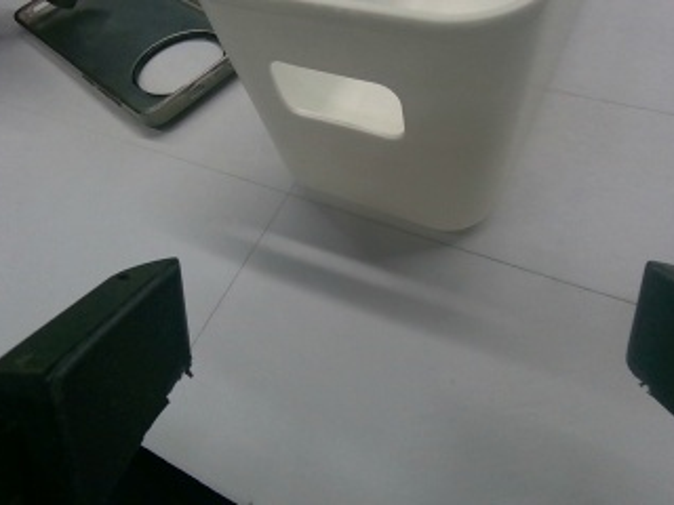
> The spot at (472, 354) or the spot at (114, 142): which one is farther away from the camera?
A) the spot at (472, 354)
B) the spot at (114, 142)
B) the spot at (114, 142)
> Give the range difference of the spot at (523, 394) relative to the spot at (498, 129).
A) 11mm
B) 22mm
B) 22mm
> Compute the norm of the vector from the spot at (523, 394) to the spot at (234, 337).
A) 101mm
B) 54mm
A) 101mm
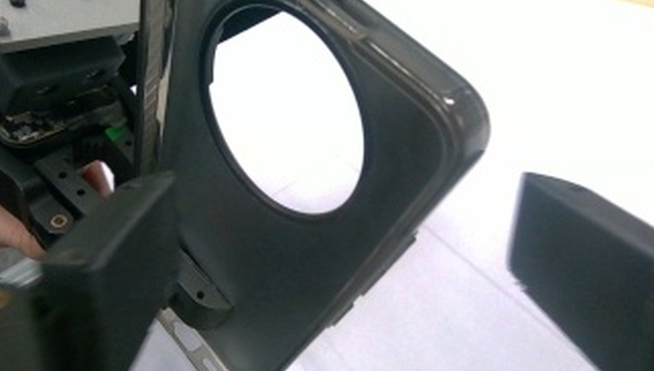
> The spot at (585, 280) or the spot at (484, 327): which one is farther away from the camera?
A) the spot at (484, 327)
B) the spot at (585, 280)
A) the spot at (484, 327)
> Give the range difference of the spot at (557, 138) relative to the spot at (51, 126).
A) 616mm
B) 64mm
C) 136mm
D) 290mm
C) 136mm
> Compute the norm of the vector from the spot at (642, 13) to the spot at (51, 126).
A) 722mm
B) 459mm
B) 459mm
